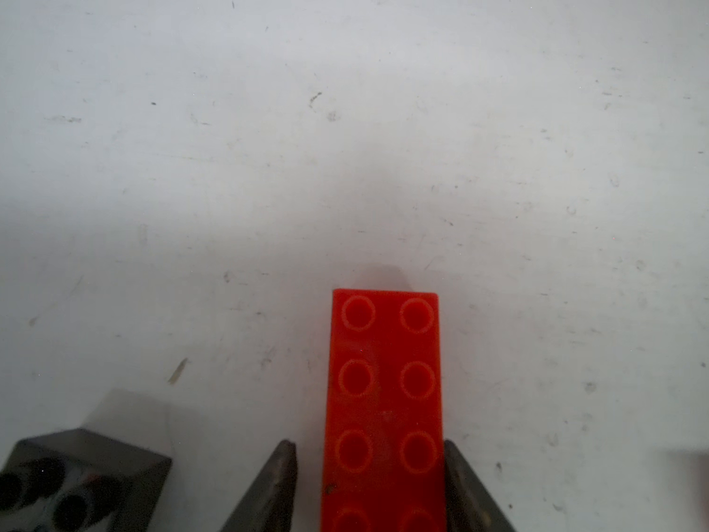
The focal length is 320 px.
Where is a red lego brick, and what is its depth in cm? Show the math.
Pixel: (383, 463)
Endpoints: (325, 425), (441, 427)
Apparent span = √((441 - 325)² + (427 - 425)²) = 116 px
True span ≈ 3.0 cm
Depth = focal length × true span / apparent span = 320 × 3.0 / 116 = 8.3 cm
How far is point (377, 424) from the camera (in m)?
0.08
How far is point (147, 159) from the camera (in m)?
0.12
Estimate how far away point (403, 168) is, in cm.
12.7
